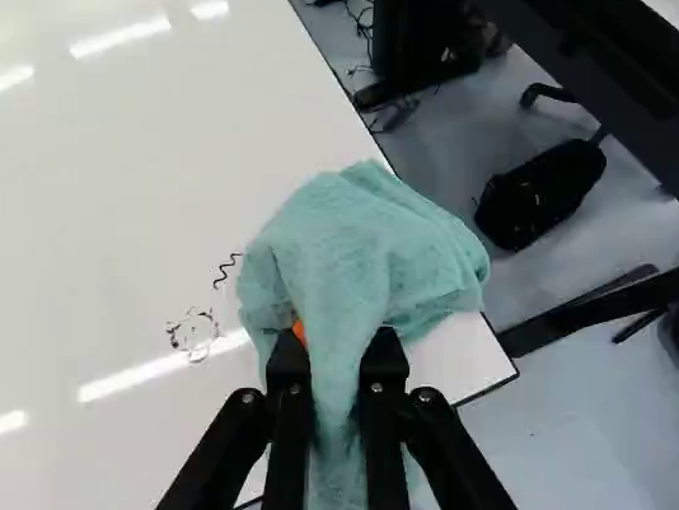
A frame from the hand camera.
Query: The towel at (360, 237) and the spot at pixel (24, 181): which one is nearer to the camera? Format: JSON
Result: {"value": "towel at (360, 237)"}
Query: Estimate the distance from the camera to the spot at pixel (8, 464). Answer in centimetres. Format: JSON
Result: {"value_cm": 18.2}
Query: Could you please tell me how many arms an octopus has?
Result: An octopus has eight arms.
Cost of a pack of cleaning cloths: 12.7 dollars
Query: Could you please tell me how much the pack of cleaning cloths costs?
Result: 12.7 dollars
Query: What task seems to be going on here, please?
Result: Wiping marks off a white surface.
Query: Report the point-to-point distance between the towel at (360, 237) and the table at (106, 230). Answer in centimetres. Format: JSON
Result: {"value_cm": 22.7}
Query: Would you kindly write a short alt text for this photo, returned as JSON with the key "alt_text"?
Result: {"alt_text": "A black gripper holds a teal cloth over a glossy white tabletop with dark marks on it."}
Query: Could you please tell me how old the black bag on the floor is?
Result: Sorry, the photo can't show that.
